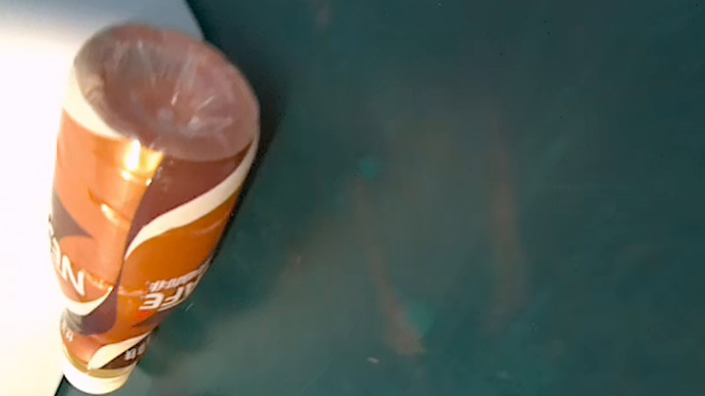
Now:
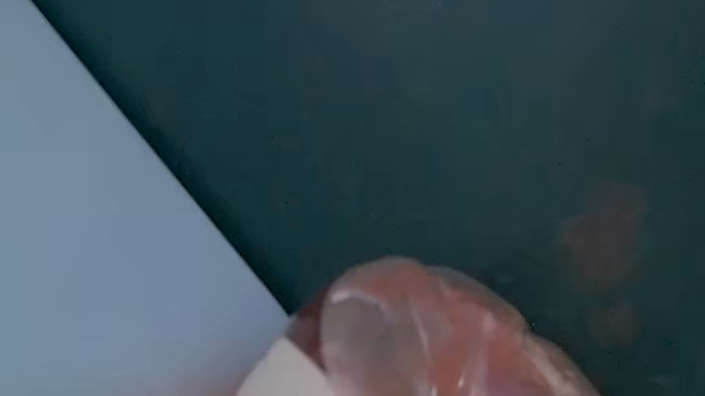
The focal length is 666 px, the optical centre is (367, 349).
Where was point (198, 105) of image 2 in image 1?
out of view
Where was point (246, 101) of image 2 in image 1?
out of view
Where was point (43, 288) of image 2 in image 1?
out of view
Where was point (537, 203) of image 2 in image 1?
out of view
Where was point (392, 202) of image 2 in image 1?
out of view
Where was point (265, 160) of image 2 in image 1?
out of view
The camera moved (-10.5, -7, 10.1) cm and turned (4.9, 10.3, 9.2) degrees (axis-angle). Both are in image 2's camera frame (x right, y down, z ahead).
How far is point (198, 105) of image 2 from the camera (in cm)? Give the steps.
Match in image 1: out of view, so can't triangulate
Estimated depth ≈ 14.5 cm
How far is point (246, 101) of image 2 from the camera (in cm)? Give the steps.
Match in image 1: out of view, so can't triangulate
Estimated depth ≈ 13.8 cm
